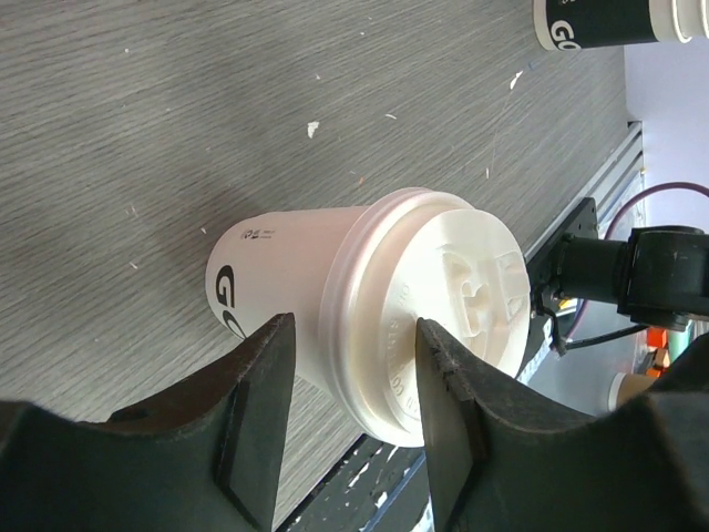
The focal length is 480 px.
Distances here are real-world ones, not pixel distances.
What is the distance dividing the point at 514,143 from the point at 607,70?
24.1 cm

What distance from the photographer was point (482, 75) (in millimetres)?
368

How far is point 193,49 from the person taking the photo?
8.19 inches

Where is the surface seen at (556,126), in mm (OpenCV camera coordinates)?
(202, -139, 475)

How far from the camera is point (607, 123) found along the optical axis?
0.574 metres

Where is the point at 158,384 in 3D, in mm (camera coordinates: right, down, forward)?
(-88, 53, 215)

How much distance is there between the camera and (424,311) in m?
0.151

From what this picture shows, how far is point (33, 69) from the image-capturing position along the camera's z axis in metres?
0.169

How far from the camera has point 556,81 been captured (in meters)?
0.463

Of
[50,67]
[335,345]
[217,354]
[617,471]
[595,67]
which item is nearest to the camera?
[617,471]

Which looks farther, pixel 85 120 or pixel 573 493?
pixel 85 120

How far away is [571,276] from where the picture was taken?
471 millimetres

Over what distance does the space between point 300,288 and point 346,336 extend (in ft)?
0.089

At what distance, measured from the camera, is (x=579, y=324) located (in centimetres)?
56.8

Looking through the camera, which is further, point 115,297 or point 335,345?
point 115,297

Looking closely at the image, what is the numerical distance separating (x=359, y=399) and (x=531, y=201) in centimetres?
36.6

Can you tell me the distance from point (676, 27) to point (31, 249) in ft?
1.419

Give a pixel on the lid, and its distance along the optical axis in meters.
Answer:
[447,300], 0.160 meters
